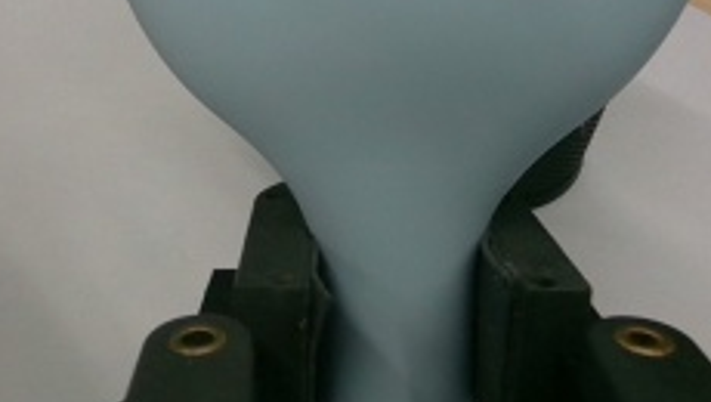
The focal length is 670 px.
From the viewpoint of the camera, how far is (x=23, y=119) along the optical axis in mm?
273

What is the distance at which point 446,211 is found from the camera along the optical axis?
0.273 ft

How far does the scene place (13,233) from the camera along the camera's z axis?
236mm

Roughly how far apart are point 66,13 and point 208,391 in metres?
0.313

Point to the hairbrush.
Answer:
(400, 23)

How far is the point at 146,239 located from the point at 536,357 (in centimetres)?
19.0

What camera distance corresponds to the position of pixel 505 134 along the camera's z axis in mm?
82

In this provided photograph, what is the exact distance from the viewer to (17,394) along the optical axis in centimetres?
19.7

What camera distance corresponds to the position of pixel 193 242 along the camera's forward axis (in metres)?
0.239

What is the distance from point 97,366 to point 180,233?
5.6cm

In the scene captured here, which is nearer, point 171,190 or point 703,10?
point 171,190

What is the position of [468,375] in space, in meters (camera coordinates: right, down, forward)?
(0.015, 0.023, 0.089)

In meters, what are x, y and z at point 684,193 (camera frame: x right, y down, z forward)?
(0.131, -0.003, 0.273)

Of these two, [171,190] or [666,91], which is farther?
[666,91]

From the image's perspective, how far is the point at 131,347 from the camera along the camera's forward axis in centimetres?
21.0

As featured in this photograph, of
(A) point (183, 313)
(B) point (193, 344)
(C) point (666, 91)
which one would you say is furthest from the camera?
(C) point (666, 91)

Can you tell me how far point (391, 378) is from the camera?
8.6 centimetres
